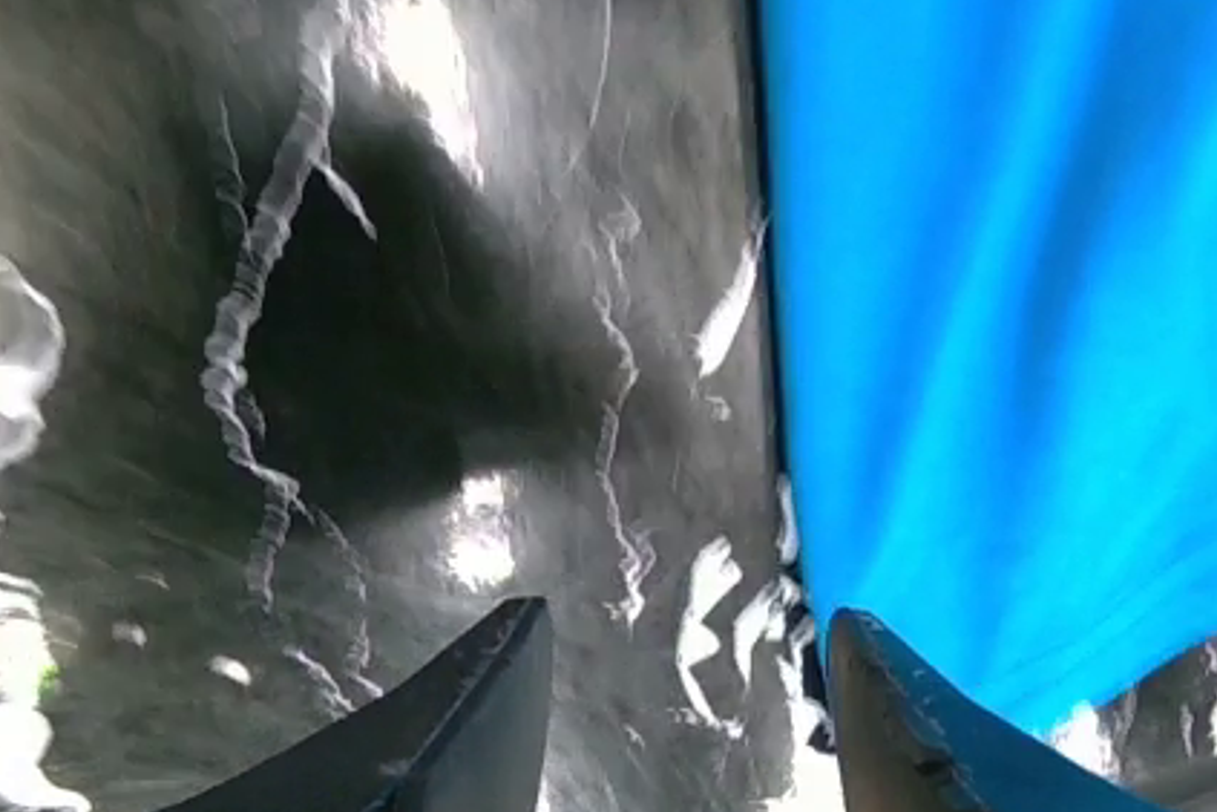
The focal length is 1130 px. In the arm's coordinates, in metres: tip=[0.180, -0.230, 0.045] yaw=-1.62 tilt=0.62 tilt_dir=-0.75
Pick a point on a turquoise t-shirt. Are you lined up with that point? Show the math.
Turquoise t-shirt: at (1195, 107)
Where the gripper would land, going straight down: (596, 528)
Gap right in the picture: about 0.098 m
Gap up in the picture: about 0.063 m
Picture right, in the arm's axes = (cos(yaw), sin(yaw)) = (cos(-1.62), sin(-1.62)) = (-0.049, -0.999)
Picture up, in the arm's axes = (-sin(yaw), cos(yaw)) = (0.999, -0.049)
Move = gap right * picture right + gap up * picture up = 0.098 * (-0.049, -0.999) + 0.063 * (0.999, -0.049) = (0.058, -0.101) m
New position = tip + move = (0.180, -0.230) + (0.058, -0.101) = (0.238, -0.331) m
Length of the move = sqrt(0.058^2 + (-0.101)^2) = 0.116 m
Lined up (within 0.02 m)? 0.116 >= 0.02, so no
